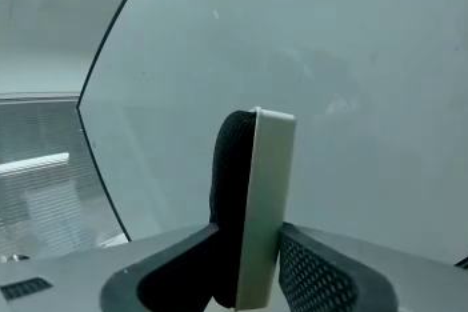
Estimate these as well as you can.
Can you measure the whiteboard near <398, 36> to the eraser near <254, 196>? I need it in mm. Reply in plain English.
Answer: The 3D distance between the whiteboard near <398, 36> and the eraser near <254, 196> comes to 242 millimeters.
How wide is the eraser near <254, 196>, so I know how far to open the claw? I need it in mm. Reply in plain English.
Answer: For the eraser near <254, 196>, the width is 36 millimeters.
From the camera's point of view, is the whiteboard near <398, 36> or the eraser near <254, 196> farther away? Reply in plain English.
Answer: Of the pair the eraser near <254, 196> and the whiteboard near <398, 36>, the one farther out is the whiteboard.
